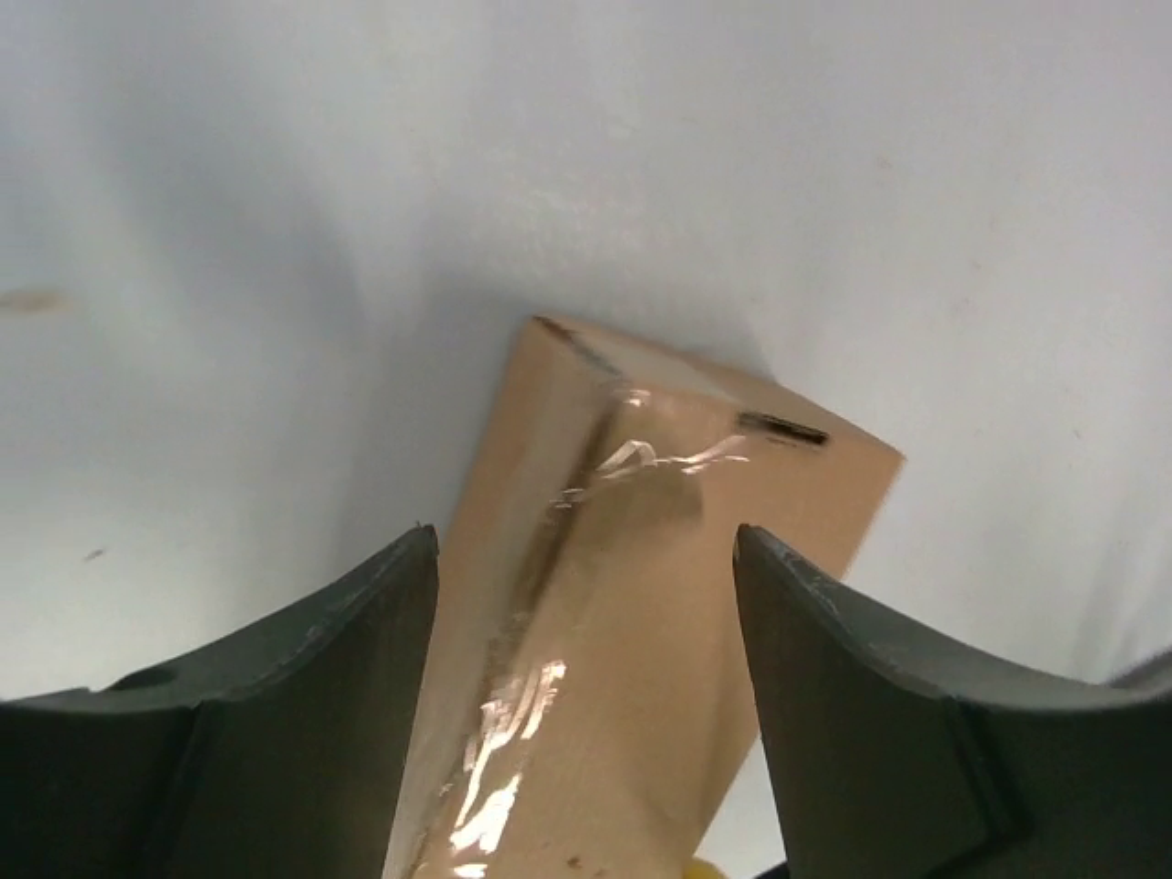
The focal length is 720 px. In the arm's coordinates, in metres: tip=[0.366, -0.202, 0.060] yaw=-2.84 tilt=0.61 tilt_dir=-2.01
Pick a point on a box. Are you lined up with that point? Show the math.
Box: pixel (623, 607)
Going straight down, the gripper lands at: (581, 532)
Offset right in the image ≈ 0.007 m
Offset up in the image ≈ -0.018 m
Image right, in the arm's axes = (cos(yaw), sin(yaw)) = (cos(-2.84), sin(-2.84)) = (-0.955, -0.297)
Image up, in the arm's axes = (-sin(yaw), cos(yaw)) = (0.297, -0.955)
Move = offset right × image right + offset up × image up = 0.007 × (-0.955, -0.297) + (-0.018) × (0.297, -0.955) = (-0.012, 0.015) m
New position = tip + move = (0.366, -0.202) + (-0.012, 0.015) = (0.354, -0.187) m
Distance to move = √((-0.012)² + 0.015²) = 0.019 m
Lined up (within 0.02 m)? 0.019 < 0.02, so yes
